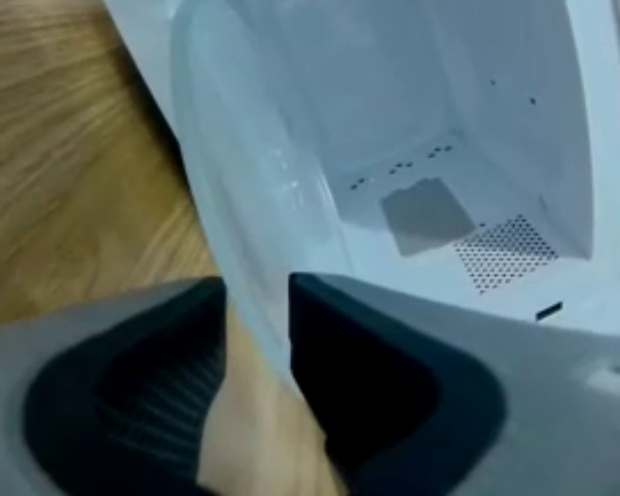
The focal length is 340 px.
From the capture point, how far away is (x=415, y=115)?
399 millimetres

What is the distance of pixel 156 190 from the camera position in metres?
0.161

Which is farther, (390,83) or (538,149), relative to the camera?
(390,83)

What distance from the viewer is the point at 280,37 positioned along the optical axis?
0.342 m

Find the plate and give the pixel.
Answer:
(225, 138)

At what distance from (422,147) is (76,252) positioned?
0.401 metres

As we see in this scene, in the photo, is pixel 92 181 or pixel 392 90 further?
pixel 392 90

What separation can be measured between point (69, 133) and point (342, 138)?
354mm

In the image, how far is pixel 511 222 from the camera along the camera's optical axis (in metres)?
0.282

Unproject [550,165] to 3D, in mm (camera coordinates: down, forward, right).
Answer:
(-48, 233, 180)

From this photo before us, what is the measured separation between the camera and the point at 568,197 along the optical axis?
0.219 meters

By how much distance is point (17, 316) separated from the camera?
8.2 centimetres

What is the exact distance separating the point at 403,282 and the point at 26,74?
0.285 meters

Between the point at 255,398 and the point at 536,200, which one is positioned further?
the point at 536,200

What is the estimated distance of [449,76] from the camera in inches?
13.90

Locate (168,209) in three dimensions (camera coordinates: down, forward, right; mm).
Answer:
(-17, 167, -71)

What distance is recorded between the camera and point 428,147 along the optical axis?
0.412 metres

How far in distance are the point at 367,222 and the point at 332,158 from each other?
0.117 m
